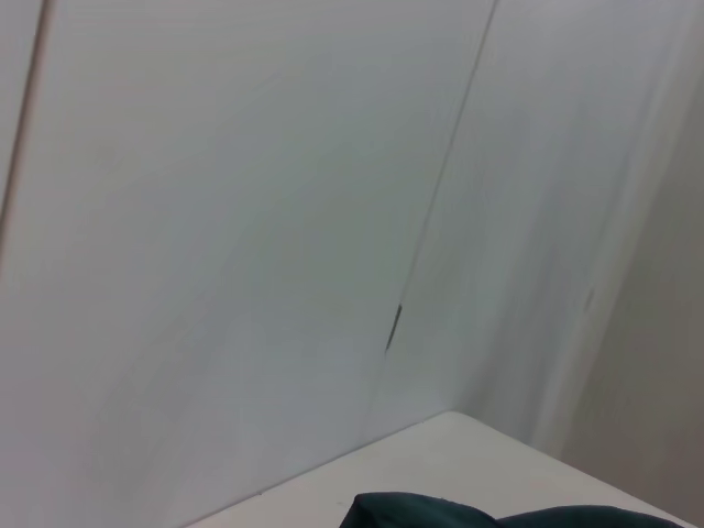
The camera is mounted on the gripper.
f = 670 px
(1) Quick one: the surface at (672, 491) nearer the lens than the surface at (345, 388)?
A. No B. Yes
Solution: A. No
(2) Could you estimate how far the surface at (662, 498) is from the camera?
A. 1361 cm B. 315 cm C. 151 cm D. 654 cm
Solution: C. 151 cm
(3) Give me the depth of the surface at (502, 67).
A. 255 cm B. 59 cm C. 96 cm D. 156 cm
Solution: B. 59 cm
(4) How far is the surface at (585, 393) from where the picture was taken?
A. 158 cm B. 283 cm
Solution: A. 158 cm
